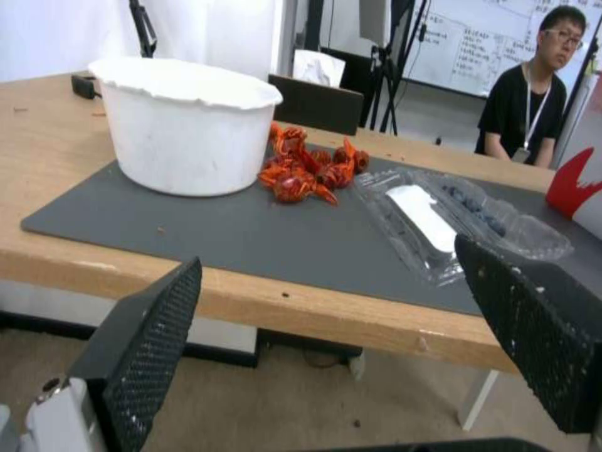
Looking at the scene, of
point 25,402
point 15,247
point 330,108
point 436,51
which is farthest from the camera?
point 436,51

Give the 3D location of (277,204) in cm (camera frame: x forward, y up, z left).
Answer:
(38.3, 2.2, 3.0)

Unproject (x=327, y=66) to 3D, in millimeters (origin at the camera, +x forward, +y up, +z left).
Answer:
(758, 303, -66)

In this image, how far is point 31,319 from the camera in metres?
1.20

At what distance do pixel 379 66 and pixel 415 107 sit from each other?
1043 mm

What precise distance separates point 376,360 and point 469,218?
3.497 feet

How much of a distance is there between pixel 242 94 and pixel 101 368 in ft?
1.51

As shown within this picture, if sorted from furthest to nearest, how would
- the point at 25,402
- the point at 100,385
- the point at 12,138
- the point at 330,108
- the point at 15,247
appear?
the point at 25,402, the point at 330,108, the point at 12,138, the point at 15,247, the point at 100,385

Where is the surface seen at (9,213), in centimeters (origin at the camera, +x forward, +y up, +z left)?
(28.3, 1.0, 27.5)

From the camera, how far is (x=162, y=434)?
974 millimetres

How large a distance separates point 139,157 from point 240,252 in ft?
0.50

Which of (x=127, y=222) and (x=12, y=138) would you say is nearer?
(x=127, y=222)

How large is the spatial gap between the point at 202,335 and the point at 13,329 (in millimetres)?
781

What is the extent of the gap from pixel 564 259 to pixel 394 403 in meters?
0.94

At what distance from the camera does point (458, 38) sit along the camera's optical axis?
2.51m

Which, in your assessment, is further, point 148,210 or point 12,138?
point 12,138

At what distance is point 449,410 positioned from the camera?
122.4 centimetres

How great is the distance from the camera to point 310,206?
396mm

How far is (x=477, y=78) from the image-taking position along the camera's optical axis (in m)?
2.64

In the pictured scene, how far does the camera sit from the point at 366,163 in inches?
20.69

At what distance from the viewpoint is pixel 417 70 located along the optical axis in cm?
262.8

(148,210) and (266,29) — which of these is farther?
(266,29)

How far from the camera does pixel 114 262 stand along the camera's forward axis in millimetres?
257
